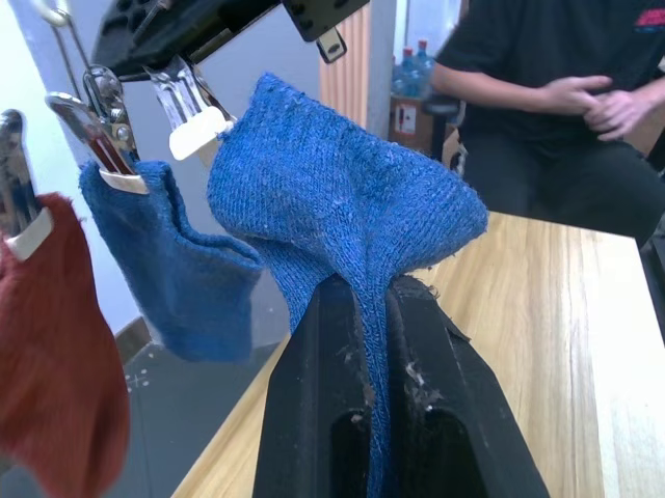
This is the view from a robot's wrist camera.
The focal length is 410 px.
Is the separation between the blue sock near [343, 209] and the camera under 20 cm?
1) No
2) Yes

2

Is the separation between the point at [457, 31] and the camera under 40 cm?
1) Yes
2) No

2

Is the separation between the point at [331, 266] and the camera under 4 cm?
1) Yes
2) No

2

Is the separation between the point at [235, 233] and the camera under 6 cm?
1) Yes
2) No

2

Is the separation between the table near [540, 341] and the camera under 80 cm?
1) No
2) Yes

2

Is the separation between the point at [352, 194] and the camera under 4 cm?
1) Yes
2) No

2

